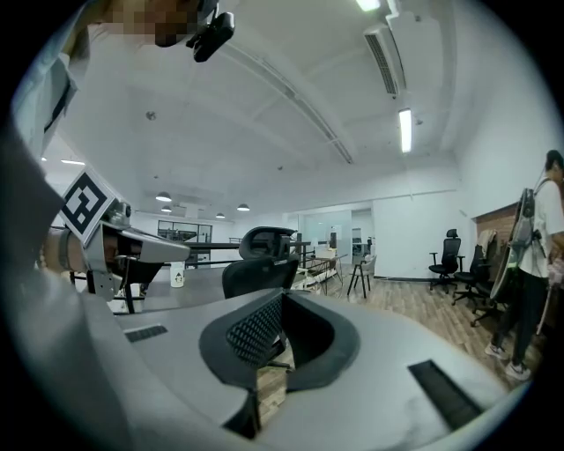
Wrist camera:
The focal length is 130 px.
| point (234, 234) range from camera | 543.0 cm |
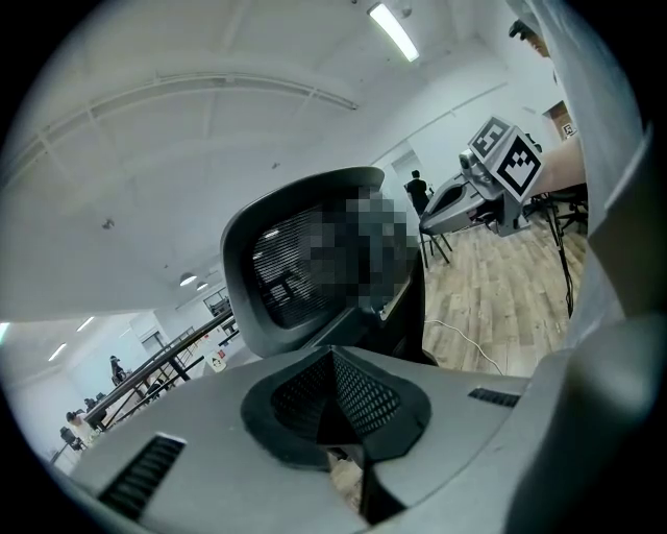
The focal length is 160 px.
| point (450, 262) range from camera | 190.7 cm |
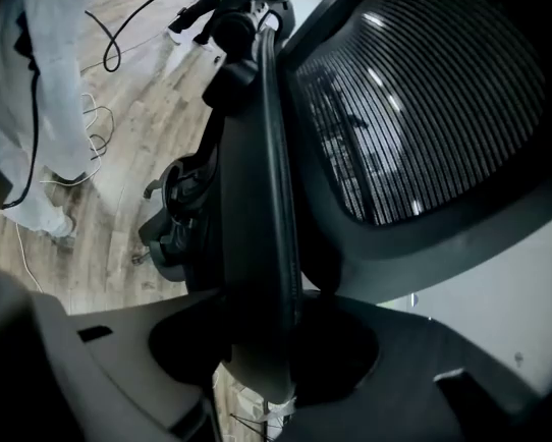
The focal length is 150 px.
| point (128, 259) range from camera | 61.4 cm |
